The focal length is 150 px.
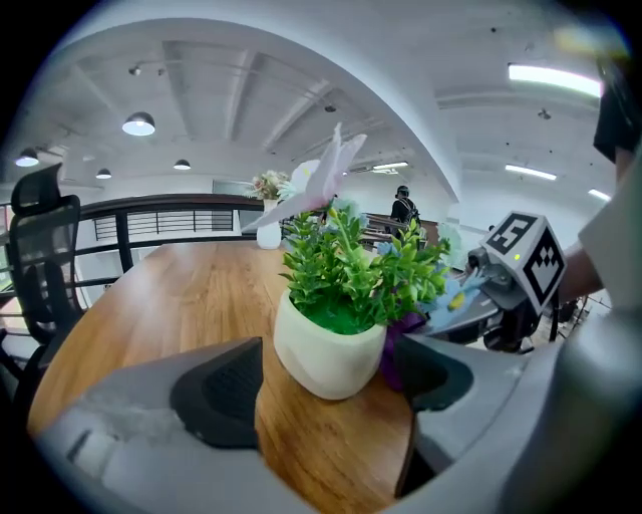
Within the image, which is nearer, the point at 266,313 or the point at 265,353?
the point at 265,353

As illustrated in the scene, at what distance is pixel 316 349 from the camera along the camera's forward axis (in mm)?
110

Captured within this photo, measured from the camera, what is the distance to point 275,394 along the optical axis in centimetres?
11.4

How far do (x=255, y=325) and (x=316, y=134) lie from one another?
5.179m

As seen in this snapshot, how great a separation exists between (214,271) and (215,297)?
0.453 feet

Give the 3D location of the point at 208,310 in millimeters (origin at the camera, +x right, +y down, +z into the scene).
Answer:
(-192, 84, 207)

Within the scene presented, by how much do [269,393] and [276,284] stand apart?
9.48 inches

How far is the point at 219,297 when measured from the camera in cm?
24.7

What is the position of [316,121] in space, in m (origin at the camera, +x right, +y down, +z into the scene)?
(-0.223, -3.589, 3.128)

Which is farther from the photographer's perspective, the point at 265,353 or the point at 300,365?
the point at 265,353

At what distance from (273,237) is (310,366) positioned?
1.875 feet

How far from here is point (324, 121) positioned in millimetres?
3099

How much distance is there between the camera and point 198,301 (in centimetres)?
22.1

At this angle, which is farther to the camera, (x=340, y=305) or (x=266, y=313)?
(x=266, y=313)

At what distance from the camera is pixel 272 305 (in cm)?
25.8

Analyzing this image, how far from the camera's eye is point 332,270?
136 mm

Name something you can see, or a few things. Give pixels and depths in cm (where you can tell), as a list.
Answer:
- white pot (326, 351): 10.8 cm
- cloth (390, 365)

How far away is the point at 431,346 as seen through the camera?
5.8cm
